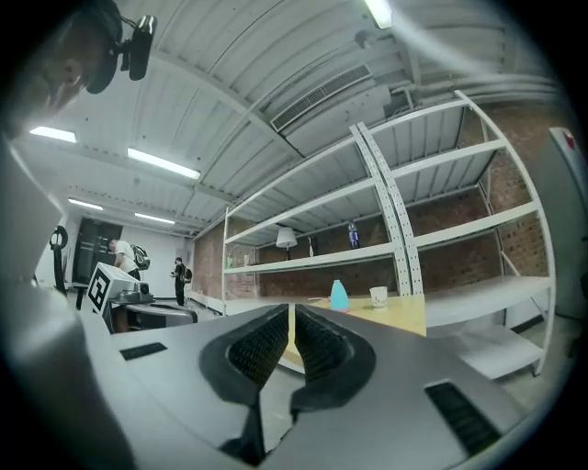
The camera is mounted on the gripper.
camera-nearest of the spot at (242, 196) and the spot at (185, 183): The spot at (185, 183).
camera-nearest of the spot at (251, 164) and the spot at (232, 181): The spot at (251, 164).
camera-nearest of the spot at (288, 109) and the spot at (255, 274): The spot at (288, 109).
